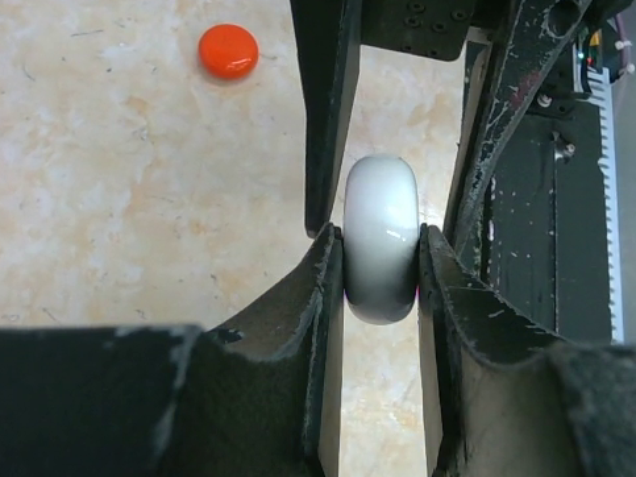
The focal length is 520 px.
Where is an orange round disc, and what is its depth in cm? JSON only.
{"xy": [227, 46], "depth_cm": 42.6}
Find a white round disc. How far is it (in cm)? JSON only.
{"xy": [382, 204], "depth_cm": 13.2}
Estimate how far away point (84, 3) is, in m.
0.429
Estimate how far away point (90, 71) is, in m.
0.411
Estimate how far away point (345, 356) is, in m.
0.386
